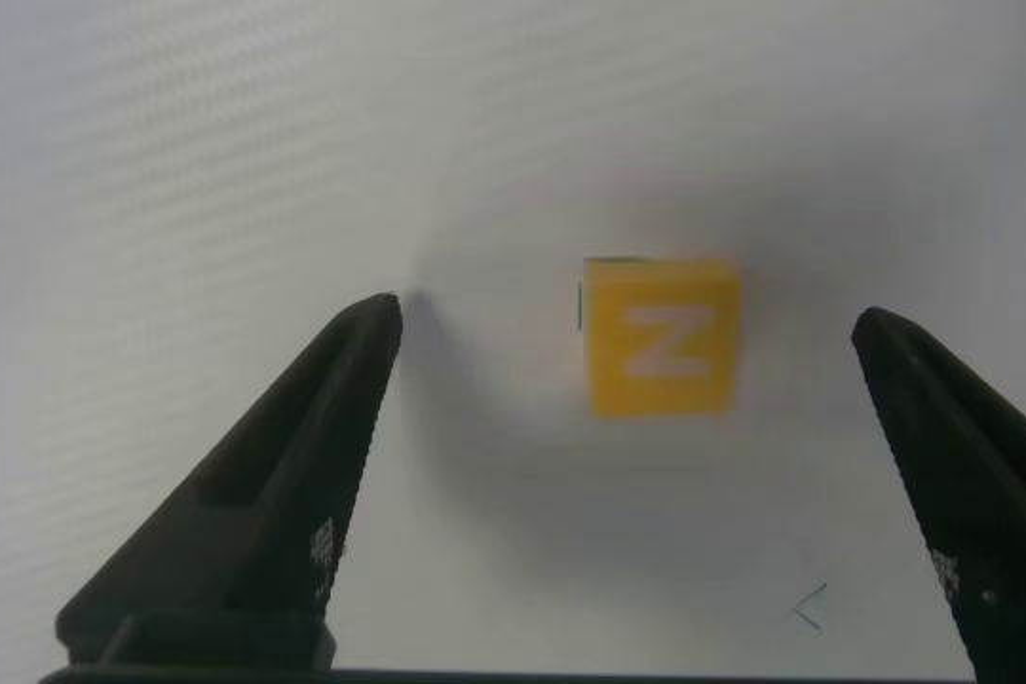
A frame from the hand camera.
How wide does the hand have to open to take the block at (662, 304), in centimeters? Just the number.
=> 2.9
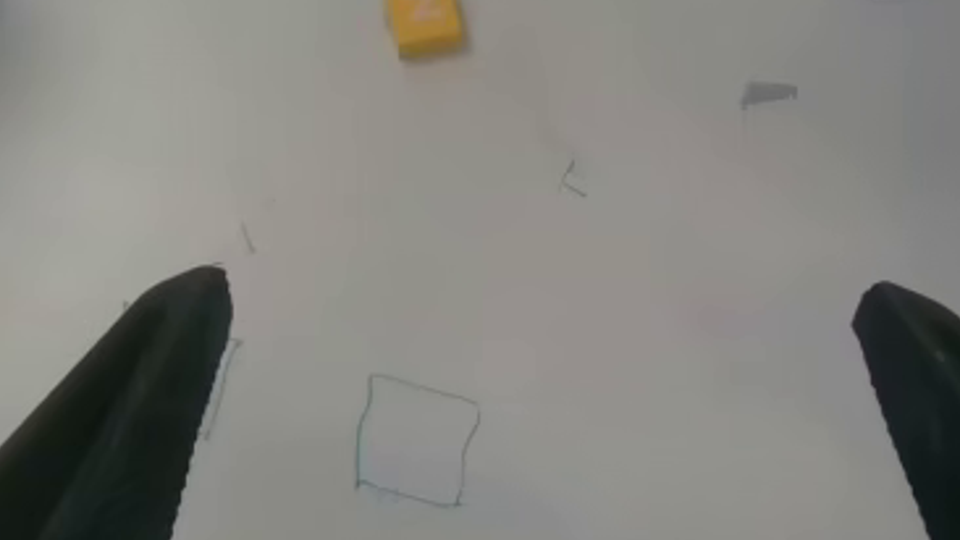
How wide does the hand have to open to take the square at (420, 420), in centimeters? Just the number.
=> 4.7
